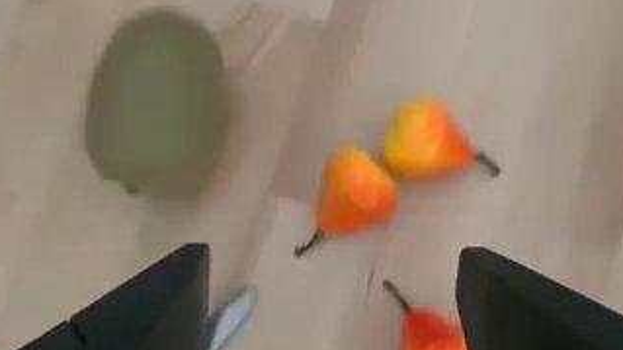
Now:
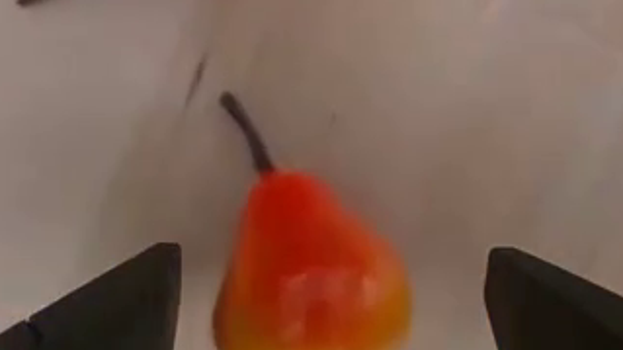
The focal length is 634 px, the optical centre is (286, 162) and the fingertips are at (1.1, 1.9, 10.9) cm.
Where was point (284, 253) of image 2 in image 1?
[422, 338]
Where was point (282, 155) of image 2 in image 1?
[411, 303]
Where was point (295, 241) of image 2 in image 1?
[426, 334]
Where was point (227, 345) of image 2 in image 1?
out of view
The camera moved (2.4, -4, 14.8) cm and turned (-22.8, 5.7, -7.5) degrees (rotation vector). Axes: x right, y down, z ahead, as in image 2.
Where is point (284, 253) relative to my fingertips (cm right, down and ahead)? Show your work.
In image 1: (422, 338)
Lens distortion: small
With the camera's turn undone = (422, 338) rotated by (22.8, -5.7, 7.5) degrees = (347, 92)
Parallax in y = 92 − 253 = -161 px
Pixels from centre = 92 − 162 = -70 px
Depth = (focal length × move down − pixels from centre × move ahead) ÷ parallax = (634 × (-4) − (-70) × 14.8) ÷ (-161) = (-2536 − (-1036)) ÷ (-161) = -1500 ÷ (-161) = 9.3 cm
Right of the camera = (x − centre x) × depth ÷ focal length = (284 − 286) × 9.3 ÷ 634 = 0.0 cm
Down from the camera = (y − centre y) × depth ÷ focal length = (253 − 162) × 9.3 ÷ 634 = 1.3 cm
From the fingertips = (right, down, depth) − fingertips = (0.0, 1.3, 9.3) − (1.1, 1.9, 10.9) = (-1.1, -0.6, -1.6) cm
Is that point where the fingertips would close? maybe
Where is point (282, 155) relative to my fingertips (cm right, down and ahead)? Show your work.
In image 1: (411, 303)
Lens distortion: small
With the camera's turn undone = (411, 303) rotated by (22.8, -5.7, 7.5) degrees = (342, 58)
Parallax in y = 58 − 155 = -97 px
Pixels from centre = 58 − 162 = -104 px
Depth = (focal length × move down − pixels from centre × move ahead) ÷ parallax = (634 × (-4) − (-104) × 14.8) ÷ (-97) = (-2536 − (-1539.2)) ÷ (-97) = -996.8 ÷ (-97) = 10.3 cm
Right of the camera = (x − centre x) × depth ÷ focal length = (282 − 286) × 10.3 ÷ 634 = -0.1 cm
Down from the camera = (y − centre y) × depth ÷ focal length = (155 − 162) × 10.3 ÷ 634 = -0.1 cm
From the fingertips = (right, down, depth) − fingertips = (-0.1, -0.1, 10.3) − (1.1, 1.9, 10.9) = (-1.2, -2.0, -0.6) cm
Is that point where the fingertips would close? no
